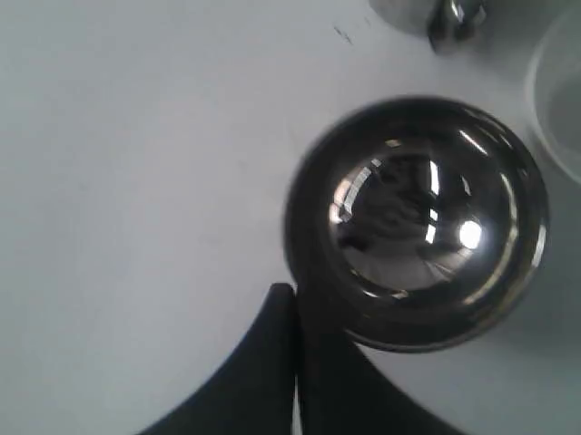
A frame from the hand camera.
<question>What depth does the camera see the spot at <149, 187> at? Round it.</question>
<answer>approximately 29 centimeters</answer>
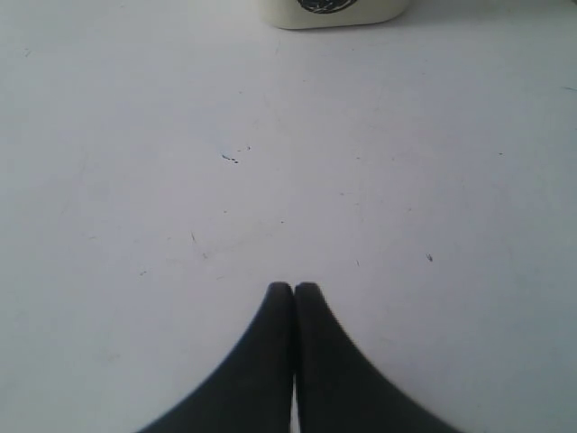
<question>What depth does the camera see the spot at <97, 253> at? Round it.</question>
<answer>approximately 27 centimeters</answer>
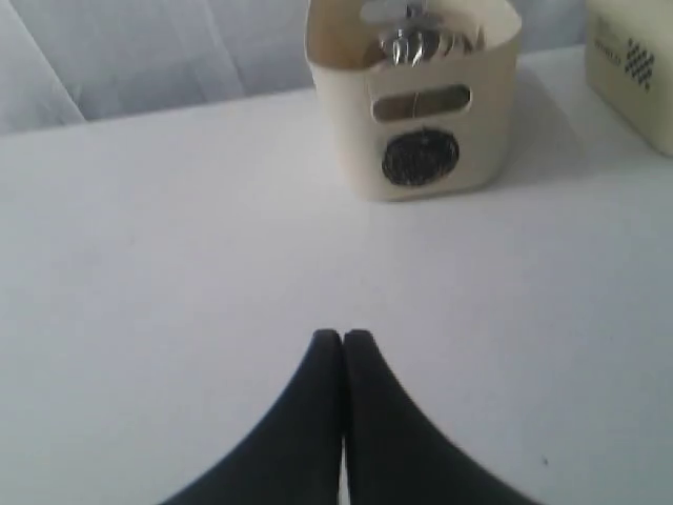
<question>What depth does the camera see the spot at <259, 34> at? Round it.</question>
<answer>approximately 73 centimeters</answer>
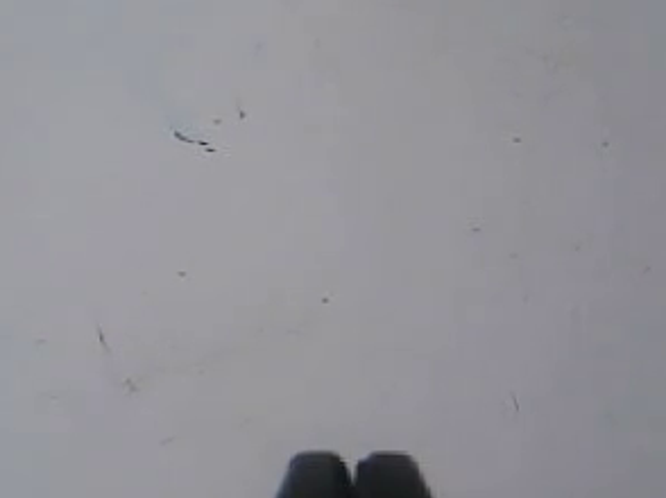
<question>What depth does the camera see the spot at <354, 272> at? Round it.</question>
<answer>approximately 29 centimeters</answer>
